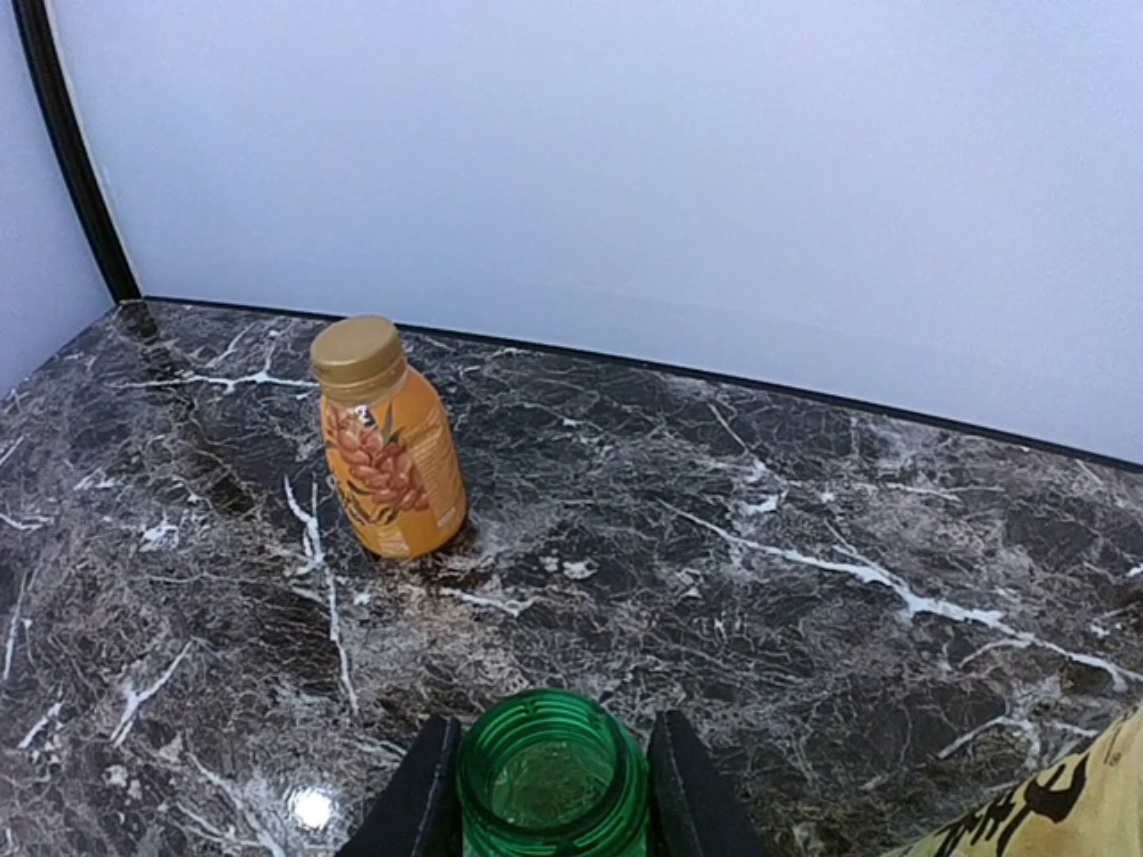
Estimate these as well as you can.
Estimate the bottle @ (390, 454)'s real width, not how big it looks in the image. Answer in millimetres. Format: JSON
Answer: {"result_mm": 57}
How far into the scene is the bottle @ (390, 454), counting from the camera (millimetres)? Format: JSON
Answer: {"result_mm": 260}
